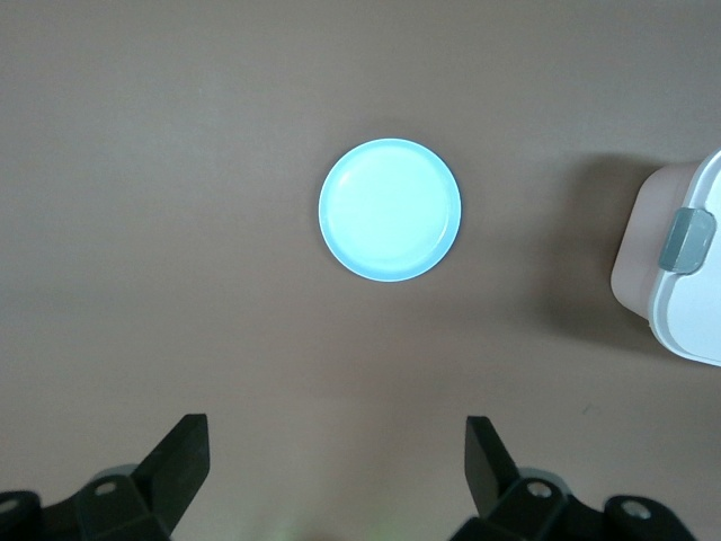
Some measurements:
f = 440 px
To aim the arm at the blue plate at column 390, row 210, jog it four centimetres to the right and eleven centimetres up.
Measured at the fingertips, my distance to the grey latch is forty-four centimetres.
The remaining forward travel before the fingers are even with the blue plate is forty-three centimetres.
